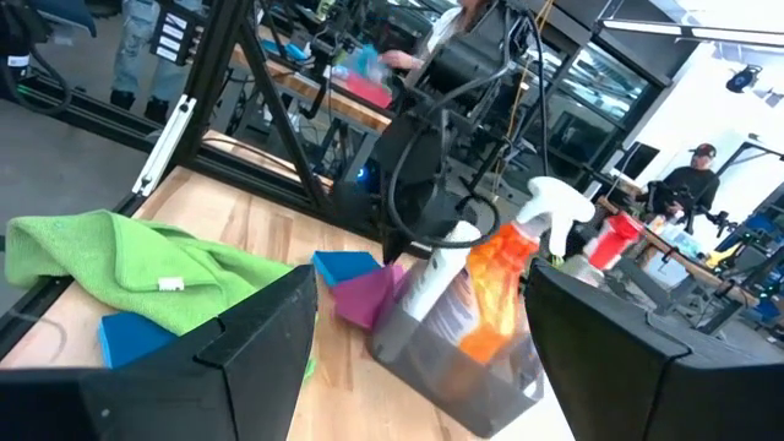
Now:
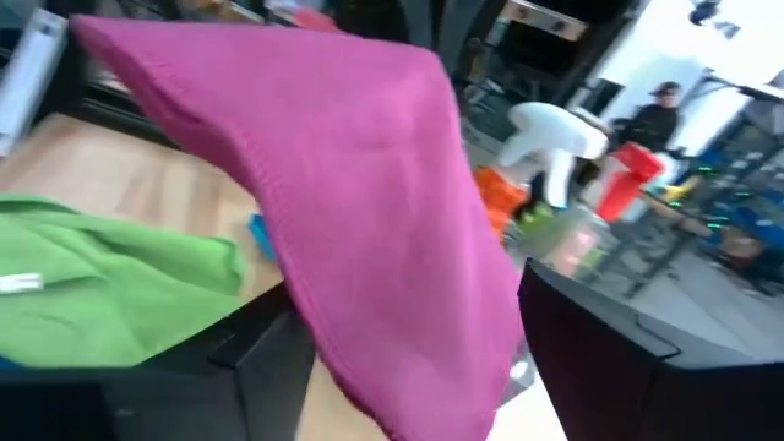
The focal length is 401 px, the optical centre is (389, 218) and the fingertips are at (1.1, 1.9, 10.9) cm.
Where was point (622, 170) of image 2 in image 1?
[610, 231]
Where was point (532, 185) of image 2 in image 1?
[541, 239]
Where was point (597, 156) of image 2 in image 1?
[590, 220]
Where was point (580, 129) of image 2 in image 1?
[576, 199]
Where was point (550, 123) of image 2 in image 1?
[554, 193]
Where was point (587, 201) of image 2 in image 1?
[586, 254]
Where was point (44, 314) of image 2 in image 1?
[187, 306]
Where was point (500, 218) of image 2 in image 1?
[517, 263]
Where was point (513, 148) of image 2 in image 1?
[528, 210]
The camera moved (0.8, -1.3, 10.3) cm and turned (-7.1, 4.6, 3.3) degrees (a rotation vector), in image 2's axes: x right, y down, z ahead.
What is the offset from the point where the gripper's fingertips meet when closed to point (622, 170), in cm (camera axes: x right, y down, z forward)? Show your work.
Same point in image 1: (610, 231)
Lens distortion: small
Without the rotation = (610, 231) rotated by (7.1, -4.6, -3.3) degrees = (570, 170)
Disparity in x = 570 − 622 = -52 px
Pixels from centre = 570 − 389 = 181 px
Depth = (focal length × move right − pixels from centre × move ahead) ÷ disparity = (401 × 0.8 − 181 × 10.3) ÷ (-52) = (320.8 − 1864.3) ÷ (-52) = -1543.5 ÷ (-52) = 29.7 cm
Right of the camera ≈ 17.5 cm
Down from the camera ≈ -3.6 cm
From the fingertips = (right, down, depth) − fingertips = (17.5, -3.6, 29.7) − (1.1, 1.9, 10.9) = (16.4, -5.5, 18.8) cm
Is that point where the fingertips would close? no
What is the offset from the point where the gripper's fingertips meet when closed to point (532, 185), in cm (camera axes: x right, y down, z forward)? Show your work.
Same point in image 1: (541, 239)
Lens distortion: small
Without the rotation = (541, 239) rotated by (7.1, -4.6, -3.3) degrees = (505, 182)
Disparity in x = 505 − 532 = -27 px
Pixels from centre = 505 − 389 = 116 px
Depth = (focal length × move right − pixels from centre × move ahead) ÷ disparity = (401 × 0.8 − 116 × 10.3) ÷ (-27) = (320.8 − 1194.8) ÷ (-27) = -874 ÷ (-27) = 32.4 cm
Right of the camera = (x − centre x) × depth ÷ focal length = (532 − 389) × 32.4 ÷ 401 = 11.6 cm
Down from the camera = (y − centre y) × depth ÷ focal length = (185 − 218) × 32.4 ÷ 401 = -2.7 cm
From the fingertips = (right, down, depth) − fingertips = (11.6, -2.7, 32.4) − (1.1, 1.9, 10.9) = (10.5, -4.6, 21.5) cm
Is that point where the fingertips would close? no
